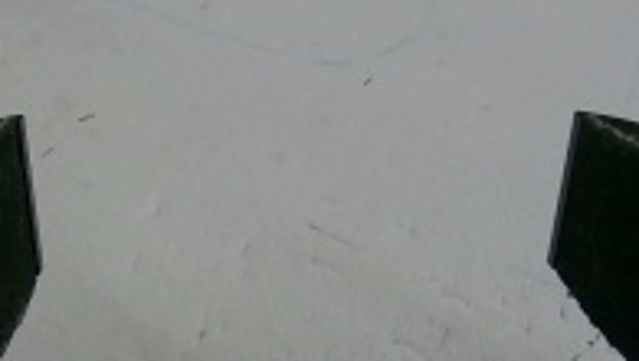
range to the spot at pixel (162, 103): 22 centimetres
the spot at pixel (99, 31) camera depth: 25 centimetres
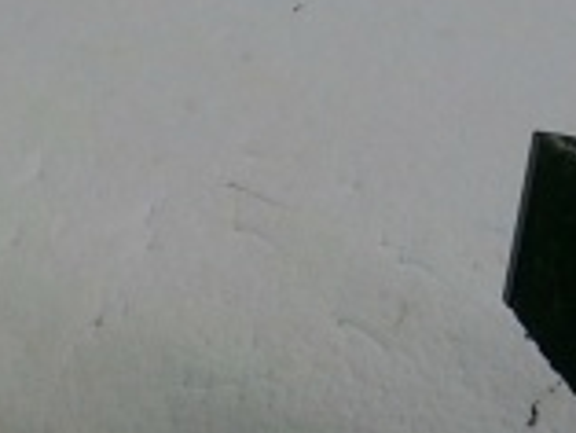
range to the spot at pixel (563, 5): 22 centimetres
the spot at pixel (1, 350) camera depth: 14 centimetres
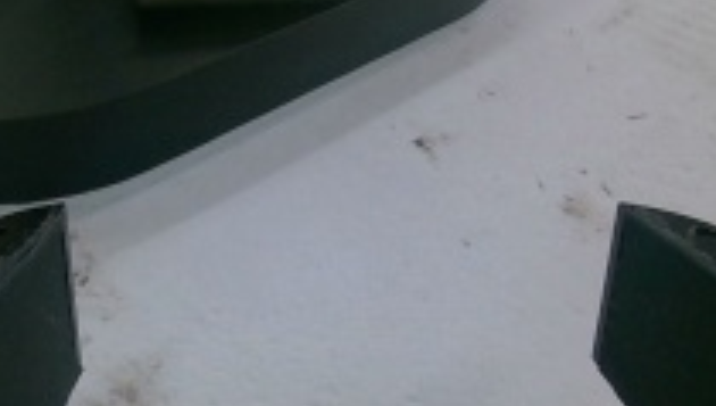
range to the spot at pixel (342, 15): 25 centimetres
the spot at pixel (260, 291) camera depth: 20 centimetres
